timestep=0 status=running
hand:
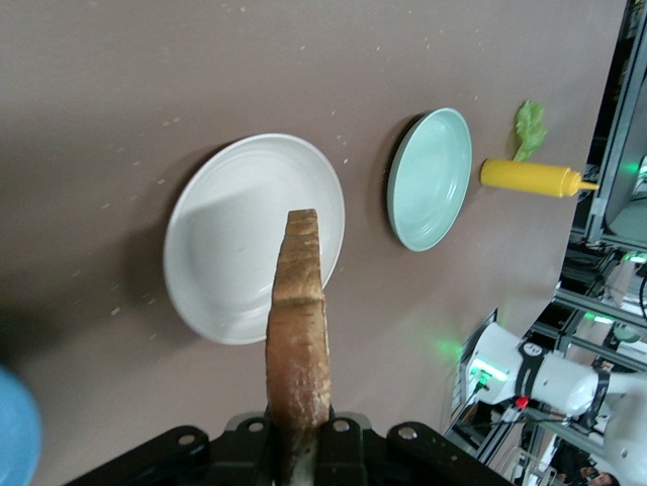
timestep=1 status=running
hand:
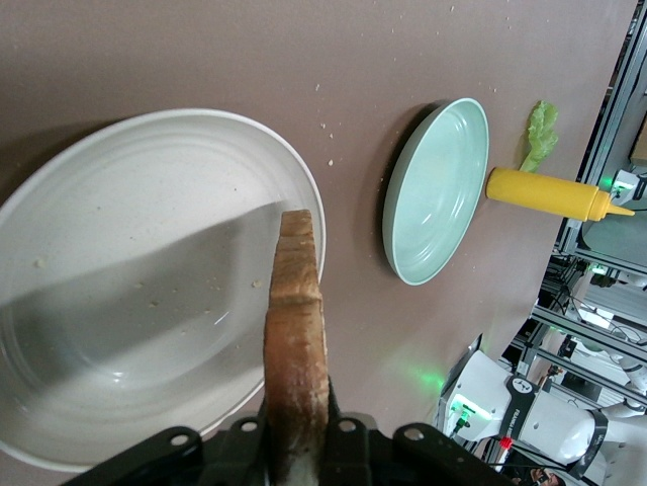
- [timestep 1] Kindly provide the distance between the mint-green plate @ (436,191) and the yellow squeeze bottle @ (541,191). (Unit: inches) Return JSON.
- {"estimate_in": 8.4}
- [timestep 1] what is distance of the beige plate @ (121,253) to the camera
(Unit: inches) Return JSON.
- {"estimate_in": 7.8}
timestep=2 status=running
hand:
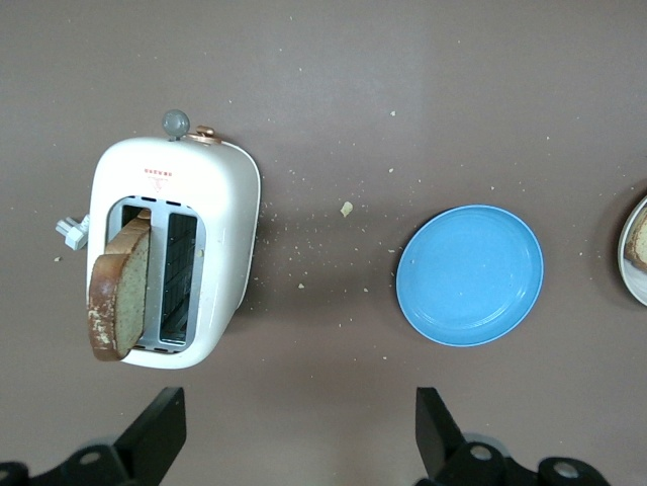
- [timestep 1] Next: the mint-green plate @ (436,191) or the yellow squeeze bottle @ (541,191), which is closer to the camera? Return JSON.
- {"estimate": "mint-green plate"}
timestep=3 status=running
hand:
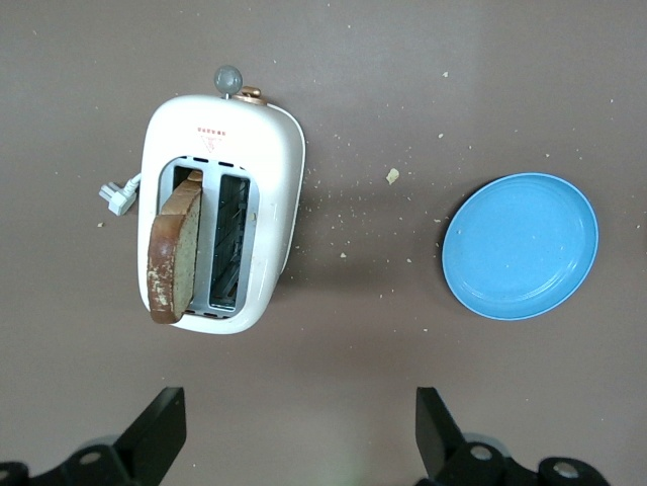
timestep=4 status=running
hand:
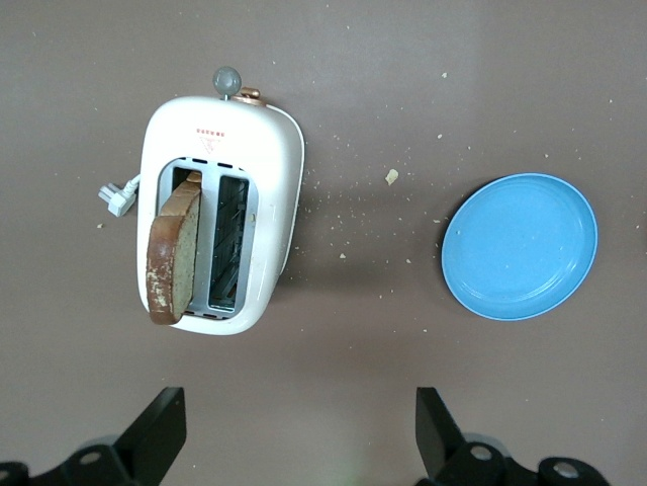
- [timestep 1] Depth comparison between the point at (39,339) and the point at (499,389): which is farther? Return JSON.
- {"estimate": "point at (499,389)"}
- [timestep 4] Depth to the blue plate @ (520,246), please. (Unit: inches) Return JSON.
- {"estimate_in": 20.4}
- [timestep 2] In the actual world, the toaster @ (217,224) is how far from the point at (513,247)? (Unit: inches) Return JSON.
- {"estimate_in": 15.4}
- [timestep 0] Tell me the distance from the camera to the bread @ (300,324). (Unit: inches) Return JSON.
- {"estimate_in": 4.8}
